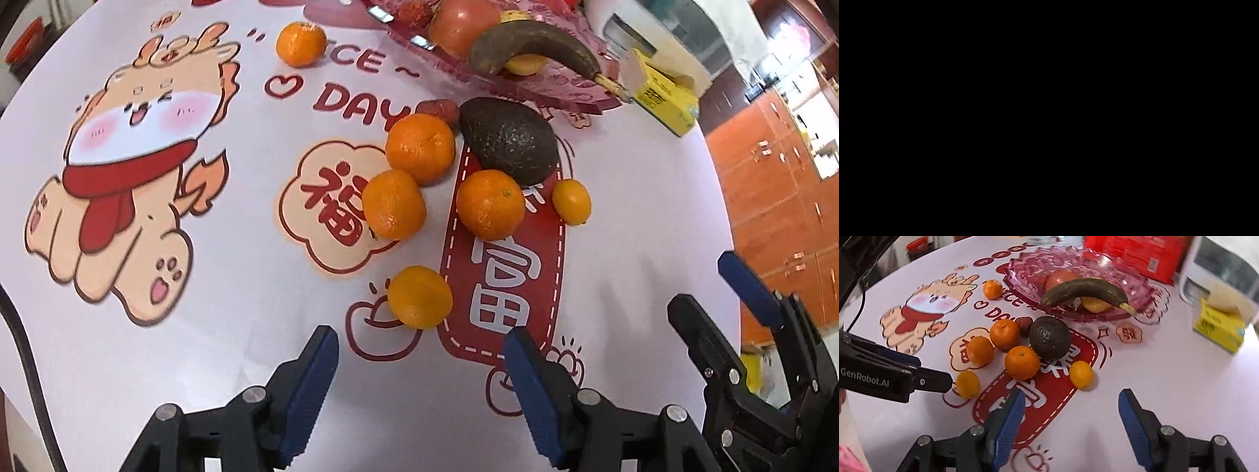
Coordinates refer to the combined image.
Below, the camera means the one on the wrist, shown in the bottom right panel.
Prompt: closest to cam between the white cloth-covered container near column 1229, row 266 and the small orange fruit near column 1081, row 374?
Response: small orange fruit

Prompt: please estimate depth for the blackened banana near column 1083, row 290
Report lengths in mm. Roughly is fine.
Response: 294

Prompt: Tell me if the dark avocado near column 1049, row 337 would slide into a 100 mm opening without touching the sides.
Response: Yes.

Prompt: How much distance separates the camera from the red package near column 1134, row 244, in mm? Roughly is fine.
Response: 473

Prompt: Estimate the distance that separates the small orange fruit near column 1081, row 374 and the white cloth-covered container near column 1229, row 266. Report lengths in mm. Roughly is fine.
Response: 455

